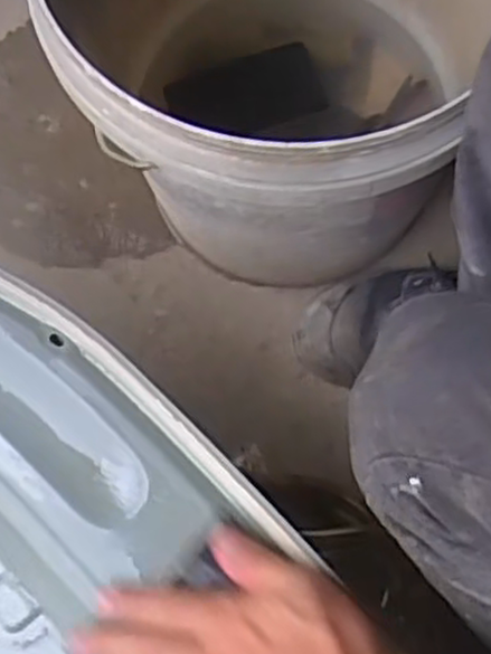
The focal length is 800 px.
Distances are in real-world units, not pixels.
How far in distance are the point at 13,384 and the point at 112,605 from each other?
133 mm

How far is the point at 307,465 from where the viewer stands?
2.303 ft

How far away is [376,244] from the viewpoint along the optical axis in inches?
28.60

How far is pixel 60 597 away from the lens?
489mm

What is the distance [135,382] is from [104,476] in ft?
0.179

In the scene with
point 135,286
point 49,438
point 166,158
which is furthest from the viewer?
point 135,286

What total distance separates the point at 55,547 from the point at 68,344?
0.374 ft

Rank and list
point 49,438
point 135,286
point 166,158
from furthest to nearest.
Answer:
point 135,286 > point 49,438 > point 166,158

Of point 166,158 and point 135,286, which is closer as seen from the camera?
point 166,158

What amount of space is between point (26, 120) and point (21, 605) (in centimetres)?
49.3

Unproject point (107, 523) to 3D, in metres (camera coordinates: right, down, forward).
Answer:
(-0.077, 0.108, 0.481)

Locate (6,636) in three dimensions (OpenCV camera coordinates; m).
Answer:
(-0.136, 0.173, 0.500)

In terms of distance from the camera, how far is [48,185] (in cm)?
79.6

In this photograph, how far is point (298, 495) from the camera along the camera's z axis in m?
0.692

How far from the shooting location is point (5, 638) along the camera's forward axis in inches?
19.67

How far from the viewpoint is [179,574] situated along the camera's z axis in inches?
18.46

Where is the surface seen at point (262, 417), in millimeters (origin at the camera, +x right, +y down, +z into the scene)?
(16, 76, 723)

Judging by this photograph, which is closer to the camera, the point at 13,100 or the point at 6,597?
the point at 6,597

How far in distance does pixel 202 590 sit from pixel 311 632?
0.067 m

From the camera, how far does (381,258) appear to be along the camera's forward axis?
744mm

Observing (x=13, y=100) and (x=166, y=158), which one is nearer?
(x=166, y=158)

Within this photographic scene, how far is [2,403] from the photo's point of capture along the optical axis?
0.486 metres

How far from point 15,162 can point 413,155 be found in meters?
0.508
